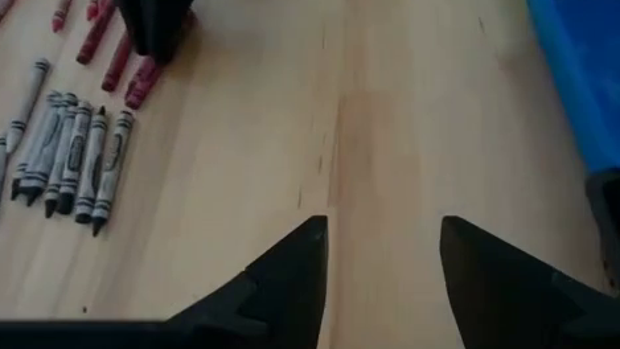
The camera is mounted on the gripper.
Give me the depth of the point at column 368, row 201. 22 centimetres.
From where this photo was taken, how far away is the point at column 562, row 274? 7 centimetres.
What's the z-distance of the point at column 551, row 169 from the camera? 19 centimetres.
